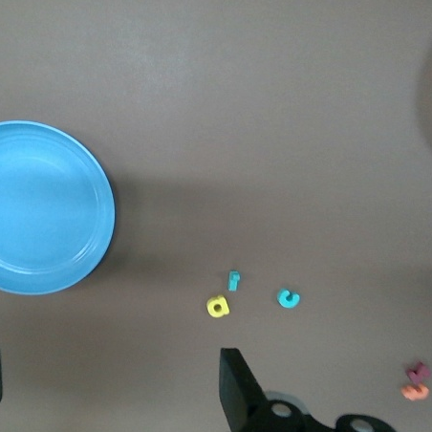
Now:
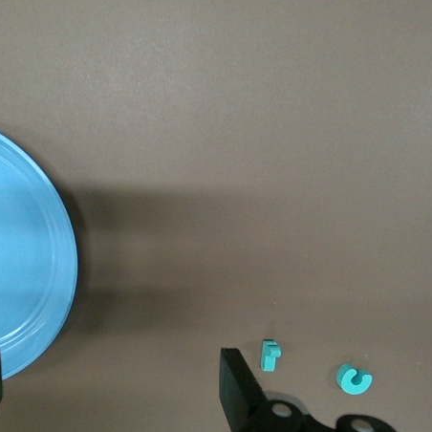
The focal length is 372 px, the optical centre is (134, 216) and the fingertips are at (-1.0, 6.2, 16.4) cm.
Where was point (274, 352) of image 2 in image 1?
[236, 277]
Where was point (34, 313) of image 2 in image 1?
[82, 251]
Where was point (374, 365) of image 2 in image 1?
[302, 289]
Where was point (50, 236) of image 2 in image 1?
[96, 206]
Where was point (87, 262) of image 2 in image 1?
[119, 222]
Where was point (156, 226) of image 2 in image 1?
[166, 199]
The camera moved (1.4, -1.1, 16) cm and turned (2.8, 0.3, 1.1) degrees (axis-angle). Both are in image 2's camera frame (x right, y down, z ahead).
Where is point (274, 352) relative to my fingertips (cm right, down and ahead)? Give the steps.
In image 1: (236, 277)
Lens distortion: small
Without the rotation = (236, 277) rotated by (-2.8, -0.3, -1.1) degrees = (236, 294)
Parallax in y = 294 - 352 = -58 px
Pixels from centre = 294 - 216 = 78 px
Depth = (focal length · move down - pixels from centre · move ahead) / parallax = (372 · (-1.1) - 78 · 16) / (-58) = (-409.2 - 1248) / (-58) = -1657.2 / (-58) = 28.6 cm
Right of the camera ≈ 10.9 cm
Down from the camera ≈ 10.6 cm
Offset = (right, down, depth) - fingertips = (10.9, 10.6, 28.6) - (-1.0, 6.2, 16.4) = (11.9, 4.4, 12.2) cm
Between the fingers? no
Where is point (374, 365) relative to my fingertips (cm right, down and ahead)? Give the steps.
In image 1: (302, 289)
Lens distortion: small
Without the rotation = (302, 289) rotated by (-2.8, -0.3, -1.1) degrees = (303, 305)
Parallax in x = 303 - 374 = -71 px
Pixels from centre = 303 - 134 = 169 px
Depth = (focal length · move right - pixels from centre · move ahead) / parallax = (372 · 1.4 - 169 · 16) / (-71) = (520.8 - 2704) / (-71) = -2183.2 / (-71) = 30.7 cm
Right of the camera ≈ 20.0 cm
Down from the camera ≈ 12.5 cm
Offset = (right, down, depth) - fingertips = (20.0, 12.5, 30.7) - (-1.0, 6.2, 16.4) = (21.0, 6.3, 14.3) cm
Between the fingers? no
